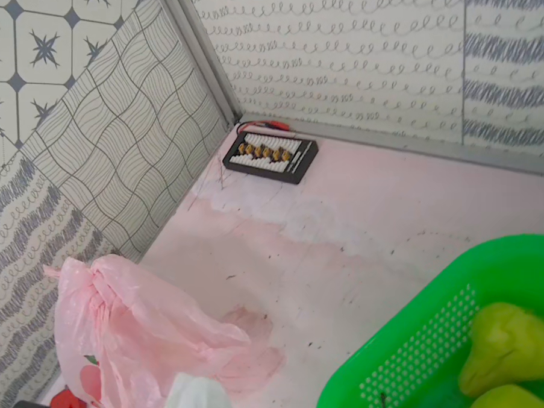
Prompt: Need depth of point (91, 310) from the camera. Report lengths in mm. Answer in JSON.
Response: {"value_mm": 410}

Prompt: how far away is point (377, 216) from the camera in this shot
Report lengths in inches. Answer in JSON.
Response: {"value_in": 22.5}

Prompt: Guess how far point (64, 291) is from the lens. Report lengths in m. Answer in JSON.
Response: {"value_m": 0.419}

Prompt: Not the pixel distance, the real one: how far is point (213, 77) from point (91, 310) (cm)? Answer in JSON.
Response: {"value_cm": 47.2}

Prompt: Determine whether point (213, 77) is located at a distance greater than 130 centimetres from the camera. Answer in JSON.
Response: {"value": false}

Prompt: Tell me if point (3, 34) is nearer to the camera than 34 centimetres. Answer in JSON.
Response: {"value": false}

